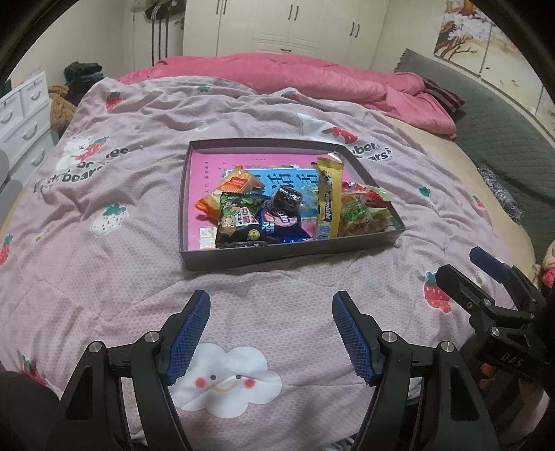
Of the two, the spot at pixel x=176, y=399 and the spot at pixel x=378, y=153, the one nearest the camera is the spot at pixel x=176, y=399.
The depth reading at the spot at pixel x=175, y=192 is 28.1 centimetres.
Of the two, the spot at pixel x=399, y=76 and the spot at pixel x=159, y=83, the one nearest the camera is the spot at pixel x=159, y=83.
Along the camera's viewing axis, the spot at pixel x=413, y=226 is 30.6 centimetres out.
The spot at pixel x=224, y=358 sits 16.8 centimetres from the camera.
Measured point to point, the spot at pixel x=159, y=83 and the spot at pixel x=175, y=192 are 45.9 centimetres apart.
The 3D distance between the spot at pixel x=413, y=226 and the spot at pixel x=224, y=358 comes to 33.7 centimetres.
